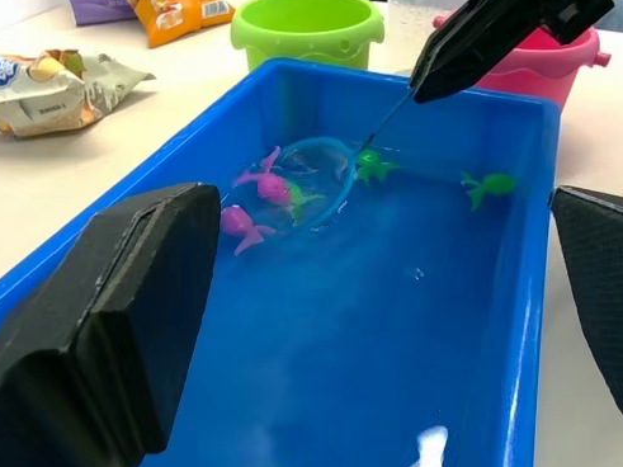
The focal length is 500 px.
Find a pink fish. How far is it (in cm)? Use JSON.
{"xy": [236, 223], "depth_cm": 28.7}
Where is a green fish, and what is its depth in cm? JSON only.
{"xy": [495, 183], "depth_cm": 32.1}
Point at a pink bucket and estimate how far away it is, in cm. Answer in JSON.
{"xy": [541, 67], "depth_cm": 31.7}
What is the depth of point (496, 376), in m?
0.180
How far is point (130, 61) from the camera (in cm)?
54.5
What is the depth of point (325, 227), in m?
0.303
